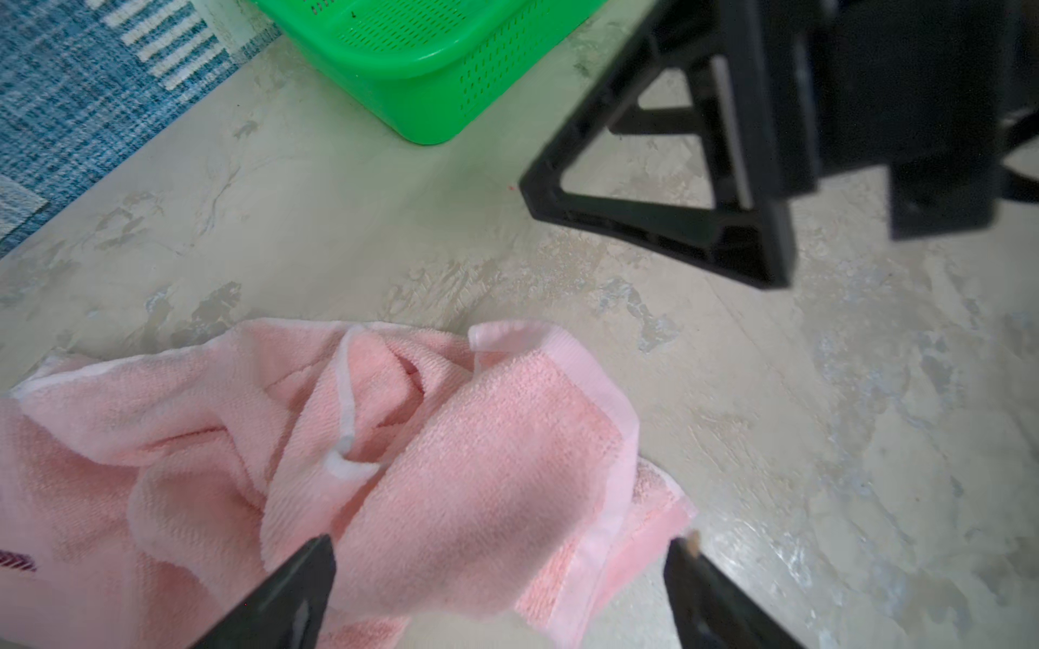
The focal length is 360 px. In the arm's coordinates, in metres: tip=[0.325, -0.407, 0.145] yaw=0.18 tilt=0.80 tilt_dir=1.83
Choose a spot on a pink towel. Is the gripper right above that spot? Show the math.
Pink towel: pixel (478, 460)
Where the gripper would land: (507, 496)
Gap right in the picture ≈ -0.012 m
Gap up in the picture ≈ 0.013 m
Picture right, in the arm's axes = (cos(yaw), sin(yaw)) = (cos(0.18), sin(0.18)) = (0.984, 0.179)
Picture up, in the arm's axes = (-sin(yaw), cos(yaw)) = (-0.179, 0.984)
Move = gap right × picture right + gap up × picture up = -0.012 × (0.984, 0.179) + 0.013 × (-0.179, 0.984) = (-0.014, 0.011) m
New position = tip + move = (0.325, -0.407) + (-0.014, 0.011) = (0.311, -0.396) m
Distance to move = √((-0.014)² + 0.011²) = 0.018 m
Lined up (within 0.02 m)? 0.018 < 0.02, so yes
